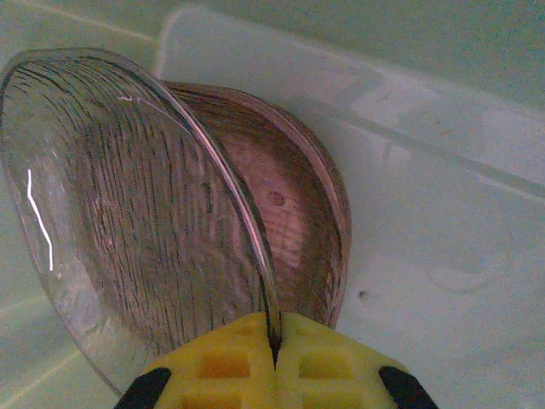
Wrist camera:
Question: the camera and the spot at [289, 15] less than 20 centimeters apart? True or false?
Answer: True.

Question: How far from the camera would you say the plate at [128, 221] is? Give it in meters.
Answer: Approximately 0.157 meters.

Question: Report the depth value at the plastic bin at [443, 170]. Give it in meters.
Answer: Approximately 0.136 meters.

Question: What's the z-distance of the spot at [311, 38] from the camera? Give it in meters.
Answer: Approximately 0.149 meters.

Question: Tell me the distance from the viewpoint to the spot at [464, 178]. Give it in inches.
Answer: Approximately 5.3 inches.

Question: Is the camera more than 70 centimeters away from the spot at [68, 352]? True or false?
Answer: False.

